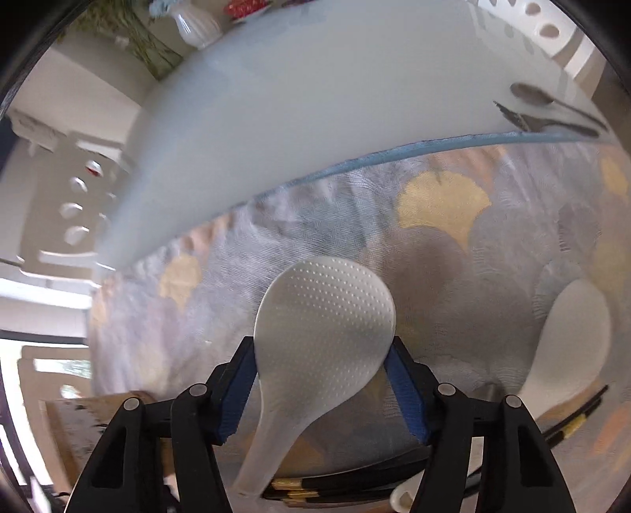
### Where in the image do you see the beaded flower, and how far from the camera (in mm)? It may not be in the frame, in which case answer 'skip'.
skip

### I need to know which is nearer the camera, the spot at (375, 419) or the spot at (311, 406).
spot at (311, 406)

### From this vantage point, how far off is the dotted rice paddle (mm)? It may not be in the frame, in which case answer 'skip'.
107

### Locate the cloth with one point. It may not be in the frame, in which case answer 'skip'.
(454, 257)

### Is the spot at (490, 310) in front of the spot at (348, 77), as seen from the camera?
Yes

